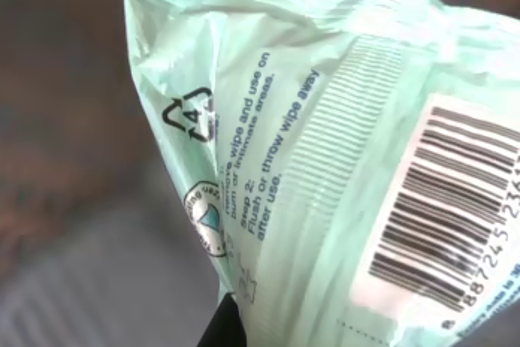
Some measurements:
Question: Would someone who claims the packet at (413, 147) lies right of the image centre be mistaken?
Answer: no

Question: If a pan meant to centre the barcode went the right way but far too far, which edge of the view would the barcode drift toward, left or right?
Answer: left

